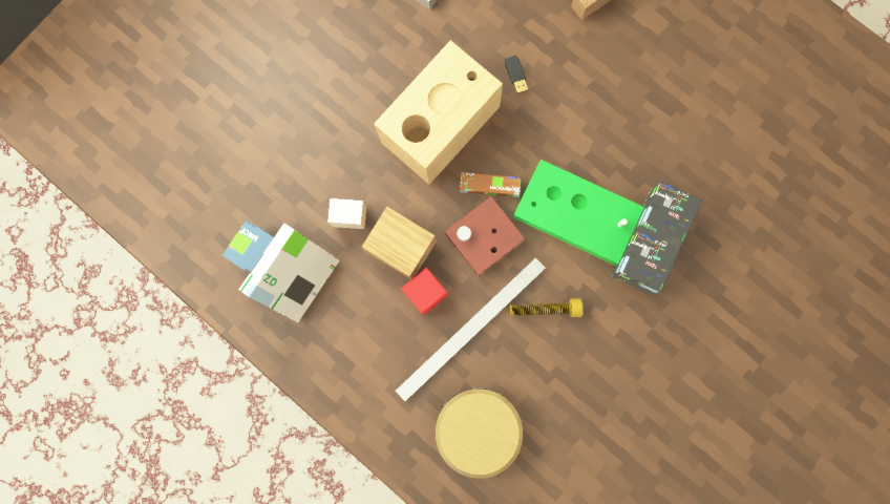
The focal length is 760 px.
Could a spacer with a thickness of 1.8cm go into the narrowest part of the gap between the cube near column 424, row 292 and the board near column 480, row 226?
yes
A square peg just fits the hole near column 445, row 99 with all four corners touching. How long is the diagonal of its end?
3.4cm
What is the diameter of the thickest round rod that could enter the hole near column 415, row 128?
2.8cm
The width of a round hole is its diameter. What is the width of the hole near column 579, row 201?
1.7cm
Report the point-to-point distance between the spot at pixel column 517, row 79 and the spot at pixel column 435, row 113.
12.1cm
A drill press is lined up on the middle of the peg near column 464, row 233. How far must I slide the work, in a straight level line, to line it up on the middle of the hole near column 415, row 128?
10.7cm
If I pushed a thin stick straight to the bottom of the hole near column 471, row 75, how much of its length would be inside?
2.0cm
